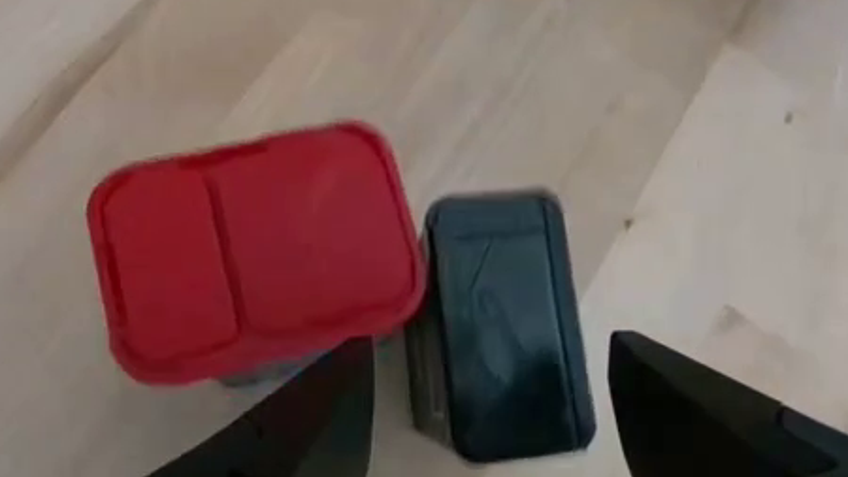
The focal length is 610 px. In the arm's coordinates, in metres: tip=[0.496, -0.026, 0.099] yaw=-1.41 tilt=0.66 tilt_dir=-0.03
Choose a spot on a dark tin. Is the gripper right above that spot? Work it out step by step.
Dark tin: pixel (500, 321)
Spot straight below the gripper: (463, 368)
Gap right in the image ≈ 0.008 m
Gap up in the image ≈ 0.010 m
Image right, in the arm's axes = (cos(yaw), sin(yaw)) = (cos(-1.41), sin(-1.41)) = (0.160, -0.987)
Image up, in the arm's axes = (-sin(yaw), cos(yaw)) = (0.987, 0.160)
Move = gap right · image right + gap up · image up = 0.008 · (0.160, -0.987) + 0.010 · (0.987, 0.160) = (0.011, -0.006) m
Target = tip + move = (0.496, -0.026) + (0.011, -0.006) = (0.507, -0.032) m
Length of the move = √(0.011² + (-0.006)²) = 0.013 m
Lined up (within 0.02 m)? 0.013 < 0.02, so yes
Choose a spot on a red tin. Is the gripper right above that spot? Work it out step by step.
Red tin: pixel (257, 251)
Spot straight below the gripper: (463, 368)
Gap right in the image ≈ -0.043 m
Gap up in the image ≈ 0.022 m
Image right, in the arm's axes = (cos(yaw), sin(yaw)) = (cos(-1.41), sin(-1.41)) = (0.160, -0.987)
Image up, in the arm's axes = (-sin(yaw), cos(yaw)) = (0.987, 0.160)
Move = gap right · image right + gap up · image up = -0.043 · (0.160, -0.987) + 0.022 · (0.987, 0.160) = (0.015, 0.046) m
Target = tip + move = (0.496, -0.026) + (0.015, 0.046) = (0.511, 0.020) m
Length of the move = √(0.015² + 0.046²) = 0.048 m
Lined up (within 0.02 m)? 0.048 ≥ 0.02, so no
